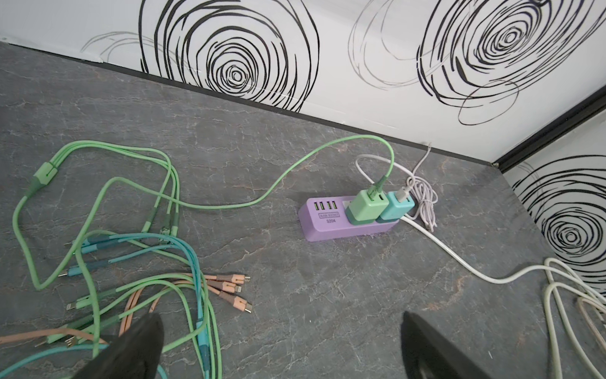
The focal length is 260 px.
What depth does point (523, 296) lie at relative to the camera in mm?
499

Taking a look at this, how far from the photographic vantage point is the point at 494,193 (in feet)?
2.16

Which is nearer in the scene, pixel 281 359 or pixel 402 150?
pixel 281 359

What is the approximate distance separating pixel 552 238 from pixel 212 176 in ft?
2.66

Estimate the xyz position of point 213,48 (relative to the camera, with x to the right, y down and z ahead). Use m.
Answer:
(-0.158, -0.232, 0.430)

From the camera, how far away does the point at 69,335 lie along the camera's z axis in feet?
0.70

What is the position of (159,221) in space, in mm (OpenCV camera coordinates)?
(-172, 36, 295)

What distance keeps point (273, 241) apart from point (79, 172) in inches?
9.77

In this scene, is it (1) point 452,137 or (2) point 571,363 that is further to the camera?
(1) point 452,137

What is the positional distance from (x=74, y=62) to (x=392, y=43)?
528 mm

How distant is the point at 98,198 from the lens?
25.2cm

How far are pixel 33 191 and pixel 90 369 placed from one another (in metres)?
0.30

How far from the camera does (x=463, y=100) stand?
595 mm

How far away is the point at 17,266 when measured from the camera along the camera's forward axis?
220 millimetres

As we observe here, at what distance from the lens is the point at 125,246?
0.876 ft

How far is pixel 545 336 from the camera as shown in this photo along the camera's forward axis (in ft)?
1.53

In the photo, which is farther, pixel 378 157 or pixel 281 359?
pixel 378 157

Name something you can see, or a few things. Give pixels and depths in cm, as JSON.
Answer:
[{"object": "green plug", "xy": [366, 206], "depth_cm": 34.8}, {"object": "teal plug", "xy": [396, 208], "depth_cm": 37.1}]
